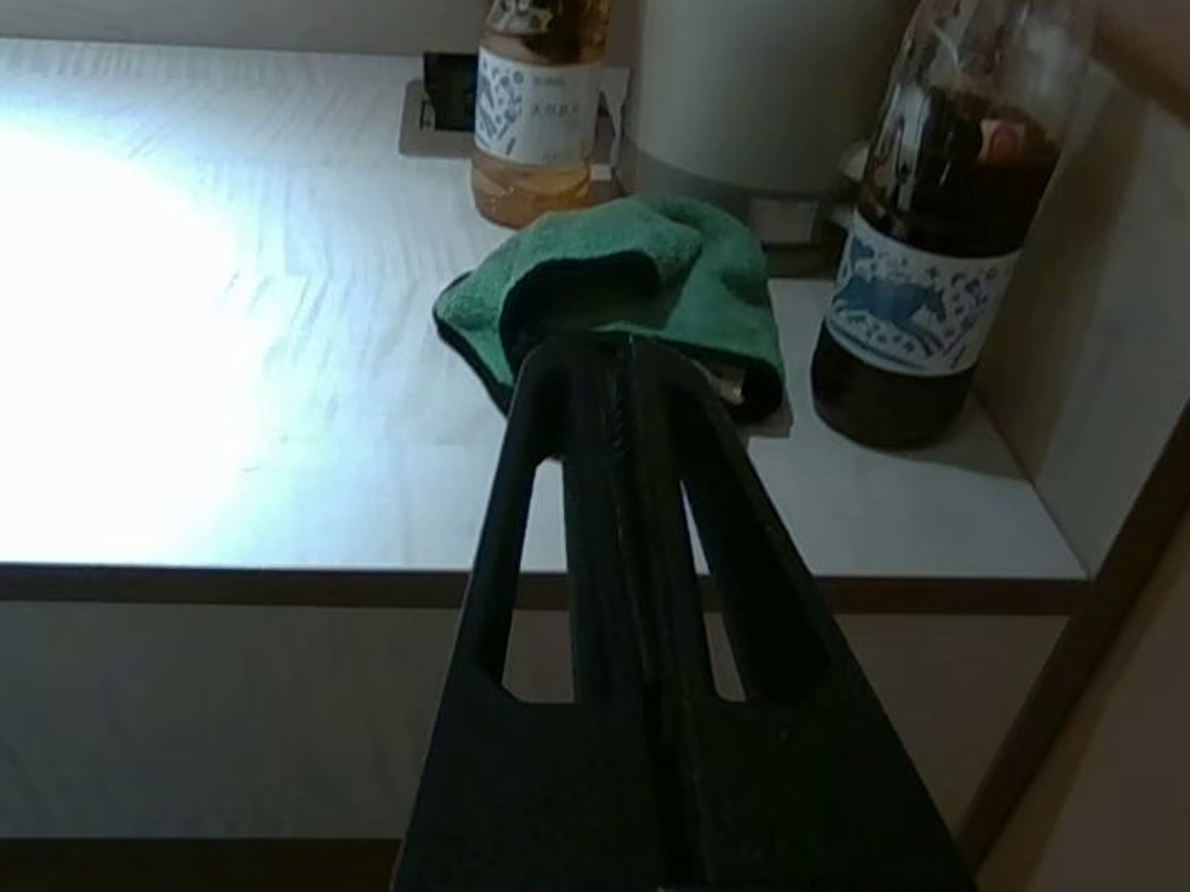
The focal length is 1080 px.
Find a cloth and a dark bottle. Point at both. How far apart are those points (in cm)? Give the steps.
Cloth: at (643, 265), depth ≈ 43.2 cm
Dark bottle: at (1001, 30), depth ≈ 35.6 cm
Difference across the image ≈ 13.1 cm
Depth difference = 43.2 − 35.6 = 7.6 cm
Straight-line distance = √(difference across the image² + depth difference²) = √(13.1² + 7.6²) = 15.1 cm
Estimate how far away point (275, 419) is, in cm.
43.5
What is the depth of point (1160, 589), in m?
0.397
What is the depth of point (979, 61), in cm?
36.1
